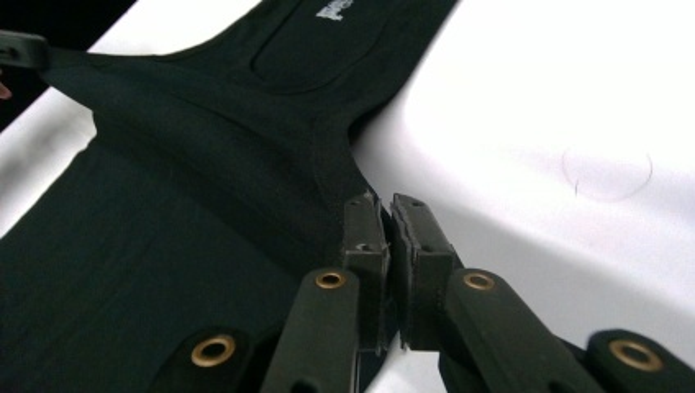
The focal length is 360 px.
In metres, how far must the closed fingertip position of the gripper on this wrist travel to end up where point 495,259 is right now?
0.066

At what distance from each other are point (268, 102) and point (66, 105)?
34.6cm

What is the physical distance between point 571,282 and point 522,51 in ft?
0.422

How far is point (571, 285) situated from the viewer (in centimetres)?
13.1

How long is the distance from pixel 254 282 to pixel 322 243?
4.3 centimetres

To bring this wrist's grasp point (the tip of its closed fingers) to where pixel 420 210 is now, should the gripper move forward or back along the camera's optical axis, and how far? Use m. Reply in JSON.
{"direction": "back", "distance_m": 0.018}

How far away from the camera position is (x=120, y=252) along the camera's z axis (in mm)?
247

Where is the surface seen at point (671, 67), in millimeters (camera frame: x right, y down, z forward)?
(143, -57, 156)

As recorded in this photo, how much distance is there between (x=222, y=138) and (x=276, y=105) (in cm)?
4.2

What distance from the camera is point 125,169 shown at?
30.1 cm

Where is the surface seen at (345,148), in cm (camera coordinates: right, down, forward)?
(-0.1, -2.7, 20.0)

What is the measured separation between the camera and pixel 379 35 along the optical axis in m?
0.248

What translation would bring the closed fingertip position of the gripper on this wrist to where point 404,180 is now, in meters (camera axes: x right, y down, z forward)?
(0.021, -0.015, 0.072)

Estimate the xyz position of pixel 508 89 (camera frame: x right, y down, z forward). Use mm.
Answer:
(85, -56, 186)

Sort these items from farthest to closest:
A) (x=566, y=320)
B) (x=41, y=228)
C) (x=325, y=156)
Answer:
1. (x=41, y=228)
2. (x=325, y=156)
3. (x=566, y=320)

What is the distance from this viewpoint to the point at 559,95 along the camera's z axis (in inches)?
6.77

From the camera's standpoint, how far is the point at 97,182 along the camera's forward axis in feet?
1.014

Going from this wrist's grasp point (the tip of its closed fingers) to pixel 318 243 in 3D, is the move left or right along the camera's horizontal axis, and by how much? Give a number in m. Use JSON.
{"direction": "left", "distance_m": 0.023}

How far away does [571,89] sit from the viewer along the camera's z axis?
17.1 cm

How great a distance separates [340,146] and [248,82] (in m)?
0.125

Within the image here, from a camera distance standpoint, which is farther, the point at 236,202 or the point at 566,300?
the point at 236,202

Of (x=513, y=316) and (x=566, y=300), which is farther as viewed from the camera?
(x=566, y=300)

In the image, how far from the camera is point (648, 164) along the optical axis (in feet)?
0.462

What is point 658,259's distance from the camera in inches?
4.89

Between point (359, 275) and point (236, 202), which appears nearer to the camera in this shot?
point (359, 275)

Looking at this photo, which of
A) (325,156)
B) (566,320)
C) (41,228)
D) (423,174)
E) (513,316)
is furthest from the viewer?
(41,228)

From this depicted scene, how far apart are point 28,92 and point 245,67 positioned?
41.4 cm
